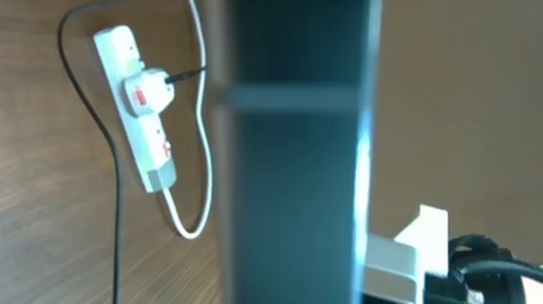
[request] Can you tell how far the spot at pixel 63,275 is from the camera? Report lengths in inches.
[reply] 19.4in
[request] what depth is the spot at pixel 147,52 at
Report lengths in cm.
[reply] 73.2cm
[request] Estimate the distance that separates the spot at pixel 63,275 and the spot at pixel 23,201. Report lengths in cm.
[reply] 8.0cm
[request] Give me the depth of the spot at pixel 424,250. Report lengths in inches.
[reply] 6.8in
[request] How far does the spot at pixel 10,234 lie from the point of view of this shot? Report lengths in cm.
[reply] 44.4cm
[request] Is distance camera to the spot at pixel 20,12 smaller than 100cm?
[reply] yes
